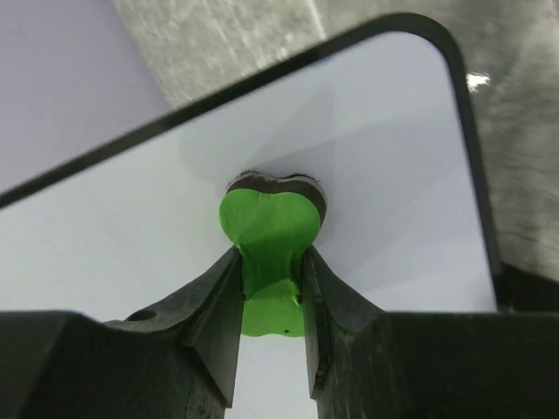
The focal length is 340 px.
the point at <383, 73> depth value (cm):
12.2
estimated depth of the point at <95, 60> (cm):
55.1
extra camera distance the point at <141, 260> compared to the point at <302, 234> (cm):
3.4
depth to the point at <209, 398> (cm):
7.1
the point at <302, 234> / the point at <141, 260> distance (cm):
8.4
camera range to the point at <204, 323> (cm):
7.1
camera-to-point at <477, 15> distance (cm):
12.0
